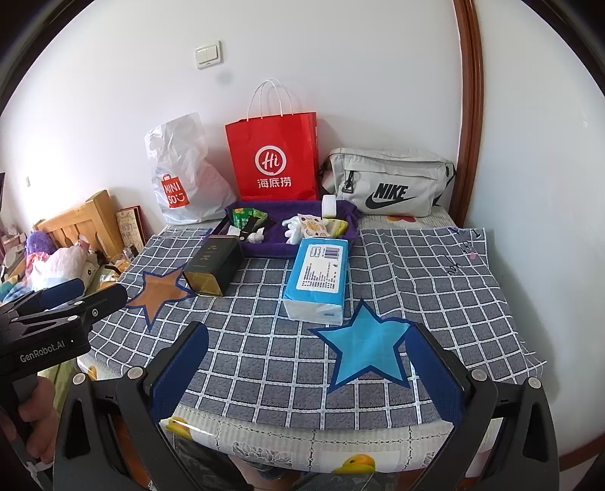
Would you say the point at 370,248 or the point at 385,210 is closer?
the point at 370,248

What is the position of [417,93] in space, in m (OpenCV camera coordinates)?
(0.332, -0.493, 0.515)

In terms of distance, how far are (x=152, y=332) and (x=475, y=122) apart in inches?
39.08

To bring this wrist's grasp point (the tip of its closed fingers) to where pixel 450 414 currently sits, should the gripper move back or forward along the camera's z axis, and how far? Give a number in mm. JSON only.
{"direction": "back", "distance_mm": 71}

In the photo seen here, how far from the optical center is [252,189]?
63.9 centimetres

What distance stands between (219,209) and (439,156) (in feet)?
2.358

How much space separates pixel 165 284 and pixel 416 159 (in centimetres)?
69.6

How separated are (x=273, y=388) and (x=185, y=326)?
0.196 metres

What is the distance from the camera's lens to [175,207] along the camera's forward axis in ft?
1.948

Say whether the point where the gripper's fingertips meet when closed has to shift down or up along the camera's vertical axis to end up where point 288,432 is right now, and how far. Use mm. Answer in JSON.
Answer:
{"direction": "down", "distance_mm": 184}

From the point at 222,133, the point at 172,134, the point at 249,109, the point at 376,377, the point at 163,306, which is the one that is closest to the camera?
the point at 376,377

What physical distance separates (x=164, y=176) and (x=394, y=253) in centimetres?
62.8

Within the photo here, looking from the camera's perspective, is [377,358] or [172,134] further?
[172,134]

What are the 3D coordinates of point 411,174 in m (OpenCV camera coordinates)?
(0.279, -0.223, 0.553)

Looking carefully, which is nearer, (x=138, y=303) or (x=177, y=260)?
(x=138, y=303)

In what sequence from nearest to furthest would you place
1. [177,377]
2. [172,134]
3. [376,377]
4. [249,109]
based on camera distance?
1. [177,377]
2. [376,377]
3. [172,134]
4. [249,109]

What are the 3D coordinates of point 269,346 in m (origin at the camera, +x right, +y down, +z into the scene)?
(-0.058, 0.136, 0.332)

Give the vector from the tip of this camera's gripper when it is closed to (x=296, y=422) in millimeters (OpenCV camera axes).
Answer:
(-15, 171, 109)

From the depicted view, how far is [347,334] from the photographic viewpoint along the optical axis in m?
0.341

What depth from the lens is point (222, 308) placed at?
15.68 inches

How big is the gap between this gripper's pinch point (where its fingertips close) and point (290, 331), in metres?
0.239

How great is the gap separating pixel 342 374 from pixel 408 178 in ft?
1.669

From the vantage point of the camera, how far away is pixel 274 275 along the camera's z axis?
460mm

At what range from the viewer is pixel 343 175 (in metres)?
0.601

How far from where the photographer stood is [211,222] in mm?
649

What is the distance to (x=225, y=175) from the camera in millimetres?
724

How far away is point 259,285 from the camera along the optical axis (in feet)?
1.446
